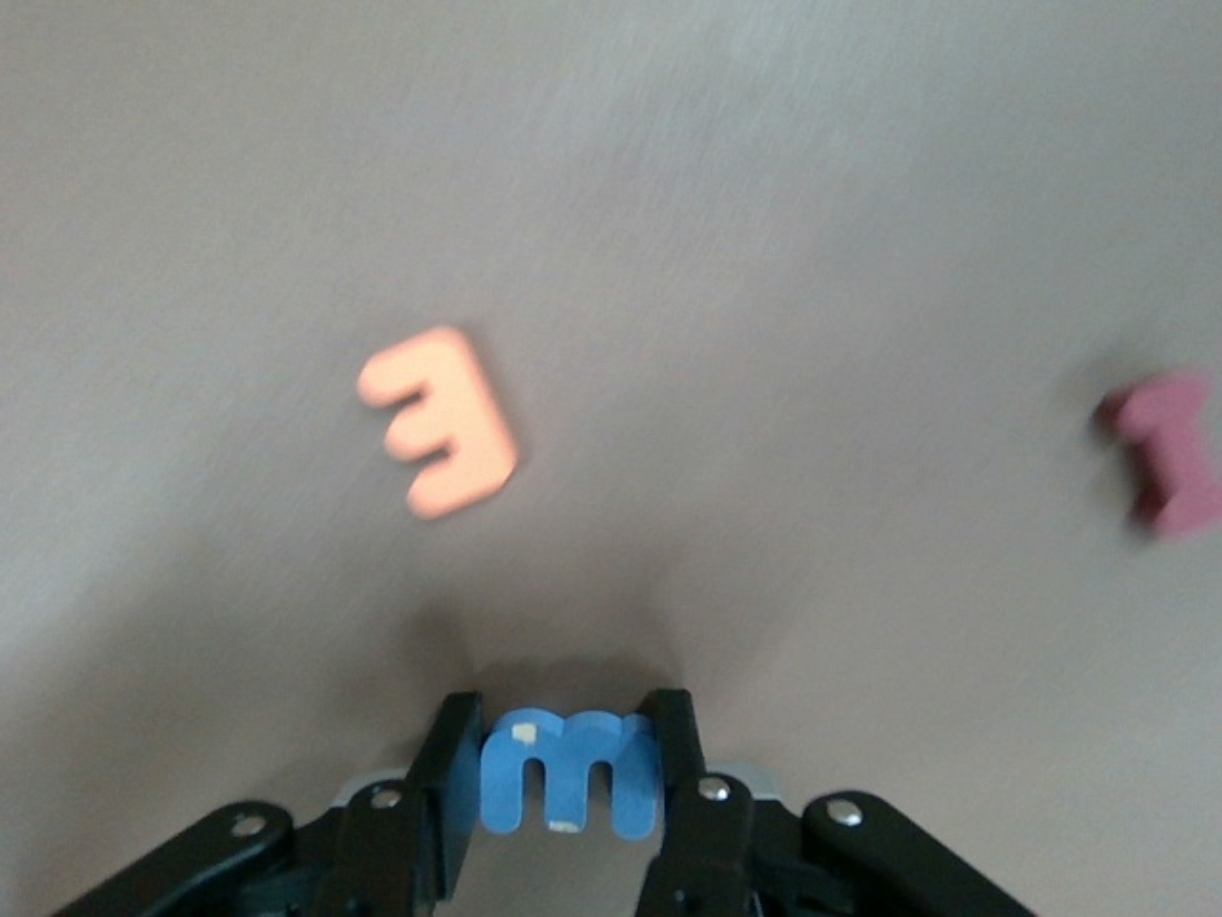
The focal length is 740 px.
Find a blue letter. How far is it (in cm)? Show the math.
Position in the image: (566, 768)
Edges: (569, 831), (574, 713)
Size in pixels = √((574 - 569)² + (831 - 713)²) = 118 px
Actual size ≈ 2.3 cm
Depth = focal length · actual size / size in pixels = 740 · 2.3 / 118 = 14.4 cm
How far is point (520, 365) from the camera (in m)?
0.148
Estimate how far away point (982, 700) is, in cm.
16.0
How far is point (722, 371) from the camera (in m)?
0.149
